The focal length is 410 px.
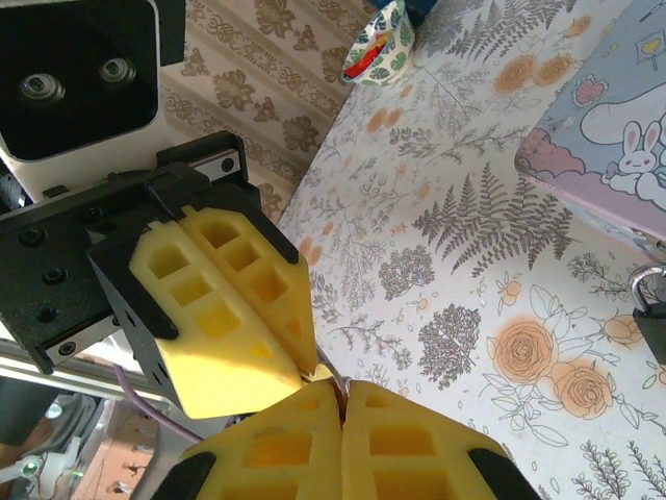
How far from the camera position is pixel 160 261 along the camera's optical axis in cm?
11.8

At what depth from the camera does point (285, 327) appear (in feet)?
0.376

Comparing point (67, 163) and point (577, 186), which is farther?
point (577, 186)

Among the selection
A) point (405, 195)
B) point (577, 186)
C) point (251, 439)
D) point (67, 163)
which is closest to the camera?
point (251, 439)

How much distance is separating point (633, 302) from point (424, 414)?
19.9 cm

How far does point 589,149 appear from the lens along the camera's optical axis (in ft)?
0.614

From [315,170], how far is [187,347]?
1.885 feet

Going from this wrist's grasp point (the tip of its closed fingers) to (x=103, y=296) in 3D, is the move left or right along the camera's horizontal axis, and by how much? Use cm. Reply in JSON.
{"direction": "left", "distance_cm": 8.4}

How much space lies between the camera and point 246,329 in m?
0.109

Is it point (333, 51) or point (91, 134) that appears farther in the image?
point (333, 51)

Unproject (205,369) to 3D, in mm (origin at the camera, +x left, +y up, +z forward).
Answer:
(34, -31, 105)

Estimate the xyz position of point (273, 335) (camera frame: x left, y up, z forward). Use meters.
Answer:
(0.017, -0.024, 0.112)

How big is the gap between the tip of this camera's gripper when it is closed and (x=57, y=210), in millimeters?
99

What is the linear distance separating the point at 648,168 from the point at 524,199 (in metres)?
0.138

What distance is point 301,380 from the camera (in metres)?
0.108

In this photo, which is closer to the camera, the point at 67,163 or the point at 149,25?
the point at 149,25

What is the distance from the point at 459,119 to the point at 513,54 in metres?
0.074

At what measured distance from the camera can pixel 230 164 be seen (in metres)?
0.174

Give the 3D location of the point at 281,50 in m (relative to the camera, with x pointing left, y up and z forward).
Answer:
(0.094, 0.341, 0.694)

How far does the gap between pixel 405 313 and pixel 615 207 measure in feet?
0.675

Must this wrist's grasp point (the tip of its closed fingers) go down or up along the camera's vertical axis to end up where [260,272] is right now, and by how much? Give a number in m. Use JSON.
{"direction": "up", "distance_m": 0.029}

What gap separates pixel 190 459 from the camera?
0.203 ft

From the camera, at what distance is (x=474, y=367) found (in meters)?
0.275

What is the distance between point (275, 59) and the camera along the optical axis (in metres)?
0.694

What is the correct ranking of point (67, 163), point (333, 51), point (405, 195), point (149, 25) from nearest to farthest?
point (149, 25), point (67, 163), point (405, 195), point (333, 51)

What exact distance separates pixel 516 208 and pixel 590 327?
0.348 feet

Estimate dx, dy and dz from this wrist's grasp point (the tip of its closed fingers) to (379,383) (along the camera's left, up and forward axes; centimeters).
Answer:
(-3.5, -7.7, 24.8)
